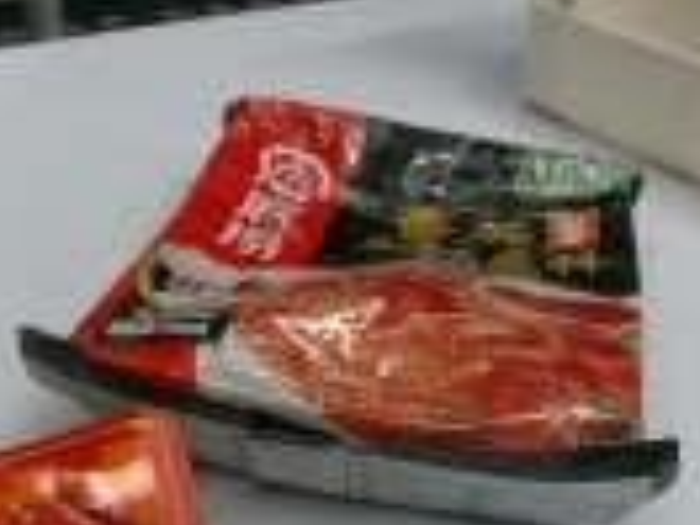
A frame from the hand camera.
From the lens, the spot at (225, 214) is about 36 cm away.
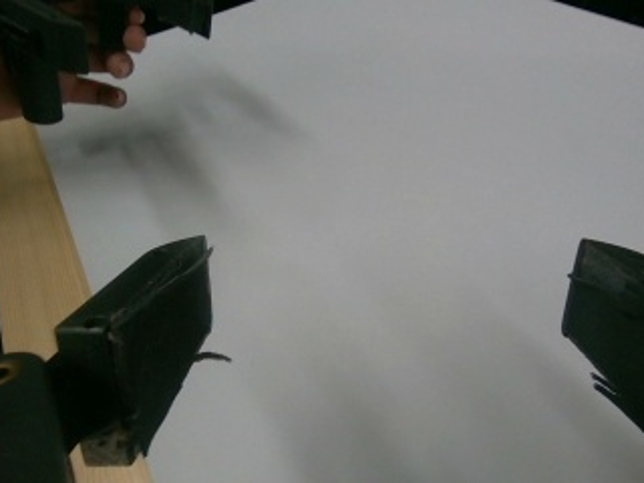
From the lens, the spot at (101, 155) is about 36 cm away.
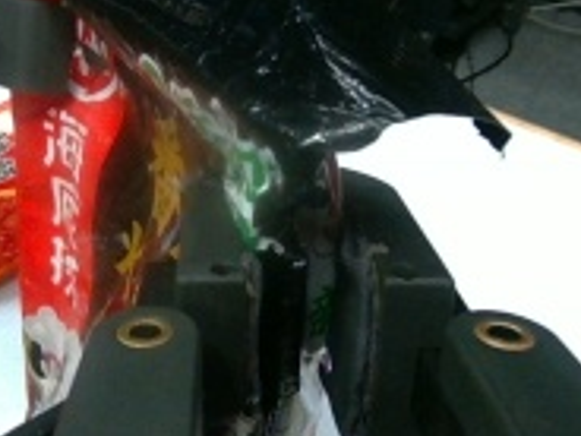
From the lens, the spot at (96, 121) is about 17 cm away.
